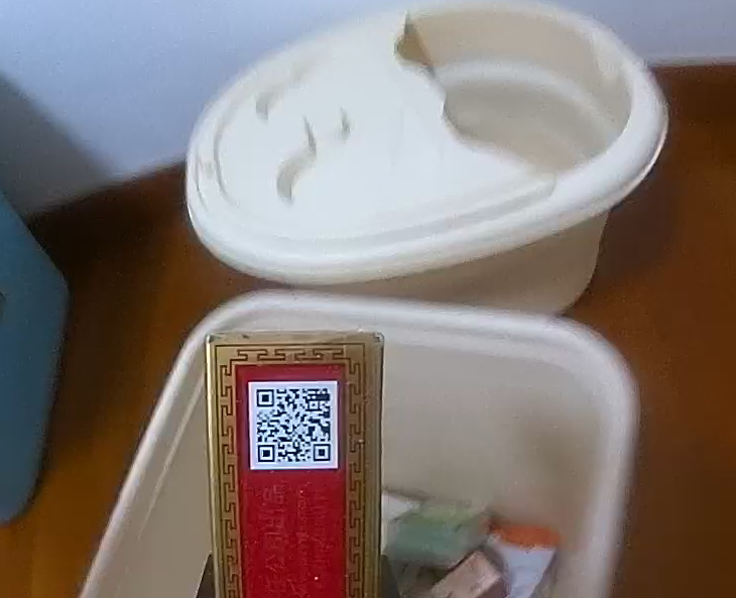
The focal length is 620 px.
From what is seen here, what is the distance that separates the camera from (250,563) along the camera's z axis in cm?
7.8

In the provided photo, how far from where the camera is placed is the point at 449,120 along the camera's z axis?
0.44m

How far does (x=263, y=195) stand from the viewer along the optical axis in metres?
0.44

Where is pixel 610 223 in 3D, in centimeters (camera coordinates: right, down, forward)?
(25.0, -8.5, 60.5)

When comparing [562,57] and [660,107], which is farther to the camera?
[562,57]

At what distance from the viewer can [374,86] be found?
485 mm

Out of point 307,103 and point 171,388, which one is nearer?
point 171,388

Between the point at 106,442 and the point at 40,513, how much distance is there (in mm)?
106

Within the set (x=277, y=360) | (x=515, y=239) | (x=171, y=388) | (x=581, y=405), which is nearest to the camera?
(x=277, y=360)

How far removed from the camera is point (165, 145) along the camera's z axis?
67.8 centimetres

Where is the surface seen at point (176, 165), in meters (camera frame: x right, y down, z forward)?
(-0.217, -0.161, 0.691)

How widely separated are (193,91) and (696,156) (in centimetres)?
56.2

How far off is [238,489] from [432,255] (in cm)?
29.7

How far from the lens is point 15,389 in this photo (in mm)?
581

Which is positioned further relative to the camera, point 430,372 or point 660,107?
point 660,107

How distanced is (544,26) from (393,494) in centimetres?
41.8

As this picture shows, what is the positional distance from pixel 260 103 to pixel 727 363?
0.46m

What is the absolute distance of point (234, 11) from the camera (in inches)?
21.82

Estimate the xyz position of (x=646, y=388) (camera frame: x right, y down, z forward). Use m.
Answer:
(0.241, 0.067, 0.492)

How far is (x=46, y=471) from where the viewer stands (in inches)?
22.79

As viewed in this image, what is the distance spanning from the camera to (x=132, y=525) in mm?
243

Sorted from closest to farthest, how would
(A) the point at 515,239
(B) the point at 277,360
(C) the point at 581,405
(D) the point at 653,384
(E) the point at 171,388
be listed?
(B) the point at 277,360, (C) the point at 581,405, (E) the point at 171,388, (A) the point at 515,239, (D) the point at 653,384

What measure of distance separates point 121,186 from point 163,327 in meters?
0.19
